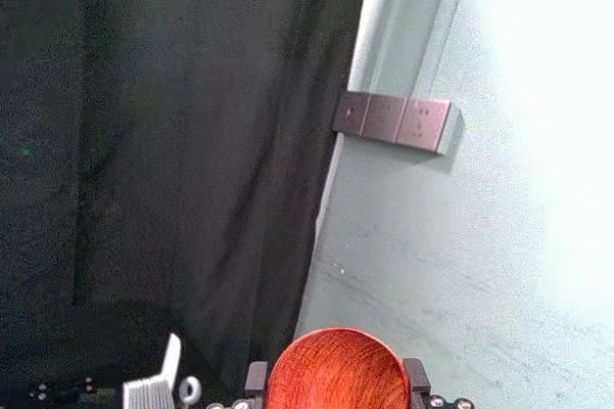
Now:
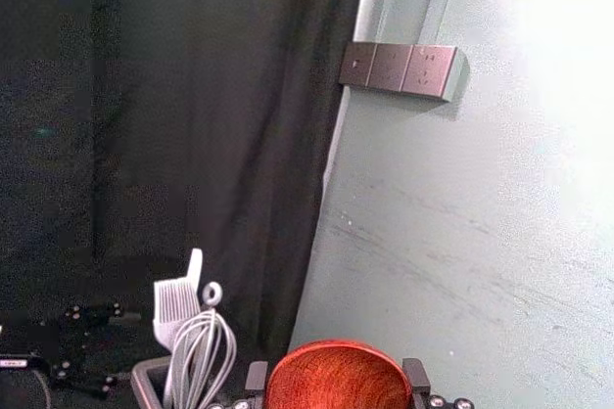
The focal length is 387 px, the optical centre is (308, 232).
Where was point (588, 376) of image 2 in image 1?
out of view
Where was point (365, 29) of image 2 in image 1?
[360, 79]
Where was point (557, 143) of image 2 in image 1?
[554, 203]
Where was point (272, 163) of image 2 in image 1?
[264, 209]
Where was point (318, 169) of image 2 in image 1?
[311, 215]
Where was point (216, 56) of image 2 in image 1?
[209, 103]
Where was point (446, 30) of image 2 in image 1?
[440, 85]
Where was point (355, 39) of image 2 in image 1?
[350, 88]
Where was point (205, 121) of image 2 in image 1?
[195, 167]
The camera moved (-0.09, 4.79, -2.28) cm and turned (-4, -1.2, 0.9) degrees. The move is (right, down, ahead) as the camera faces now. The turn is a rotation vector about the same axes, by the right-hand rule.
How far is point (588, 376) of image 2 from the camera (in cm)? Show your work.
Same point in image 1: out of view, so can't triangulate
Depth ≈ 56.6 cm
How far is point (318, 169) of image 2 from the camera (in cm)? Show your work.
Same point in image 1: (311, 215)
Lens distortion: small
Corrected for the turn = (311, 215) rotated by (4, 1.2, -0.9) degrees = (319, 188)
Parallax in y = 188 - 169 = 19 px
Pixels from centre = 188 - 232 = -44 px
Depth = (focal length × move down - pixels from centre × move ahead) / parallax = (387 × 4.79 - (-44) × (-2.28)) / 19 = (1853.73 - 100.32) / 19 = 1753.41 / 19 = 92.3 cm
